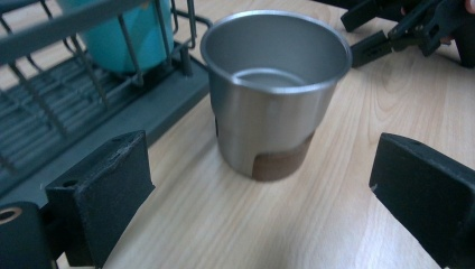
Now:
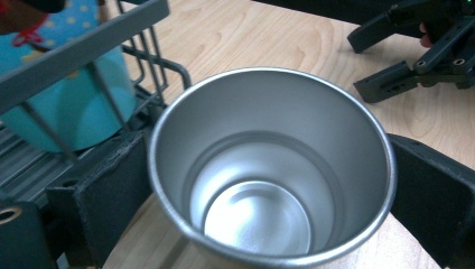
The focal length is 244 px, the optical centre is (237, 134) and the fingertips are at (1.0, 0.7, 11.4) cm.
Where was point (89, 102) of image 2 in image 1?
[149, 31]
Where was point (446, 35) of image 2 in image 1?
[414, 9]
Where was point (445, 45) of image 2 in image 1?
[412, 16]
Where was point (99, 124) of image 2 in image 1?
[152, 51]
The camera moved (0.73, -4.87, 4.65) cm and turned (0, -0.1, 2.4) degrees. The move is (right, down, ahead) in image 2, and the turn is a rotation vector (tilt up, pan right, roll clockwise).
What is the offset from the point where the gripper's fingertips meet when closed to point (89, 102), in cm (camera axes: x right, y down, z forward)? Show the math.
Match in image 1: (149, 31)
Lens distortion: small
With the camera's turn undone = (149, 31) rotated by (0, 0.1, -2.4) degrees = (145, 35)
Parallax in y = 35 - 102 = -67 px
Pixels from centre = 35 - 134 = -99 px
Depth = (focal length × move down - pixels from centre × move ahead) / parallax = (244 × (-4.87) - (-99) × 4.65) / (-67) = (-1188.28 - (-460.35)) / (-67) = -727.93 / (-67) = 10.9 cm
Right of the camera = (x - centre x) × depth / focal length = (89 - 237) × 10.9 / 244 = -6.6 cm
Down from the camera = (y - centre y) × depth / focal length = (102 - 134) × 10.9 / 244 = -1.4 cm
Offset = (right, down, depth) - fingertips = (-6.6, -1.4, 10.9) - (1.0, 0.7, 11.4) = (-7.6, -2.1, -0.5) cm
If I closed now, would that point be between the fingertips? no
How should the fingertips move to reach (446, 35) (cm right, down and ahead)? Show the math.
Match in image 1: (414, 9)
Lens distortion: small
With the camera's turn undone = (414, 9) rotated by (0, 0.1, -2.4) degrees = (409, 2)
Parallax in x = 409 - 446 = -37 px
Pixels from centre = 409 - 237 = 172 px
Depth = (focal length × move right - pixels from centre × move ahead) / parallax = (244 × 0.73 - 172 × 4.65) / (-37) = (178.12 - 799.8) / (-37) = -621.68 / (-37) = 16.8 cm
Right of the camera = (x - centre x) × depth / focal length = (446 - 237) × 16.8 / 244 = 14.4 cm
Down from the camera = (y - centre y) × depth / focal length = (35 - 134) × 16.8 / 244 = -6.8 cm
Offset = (right, down, depth) - fingertips = (14.4, -6.8, 16.8) - (1.0, 0.7, 11.4) = (13.4, -7.5, 5.4) cm
If I closed now, would that point be between the fingertips? no
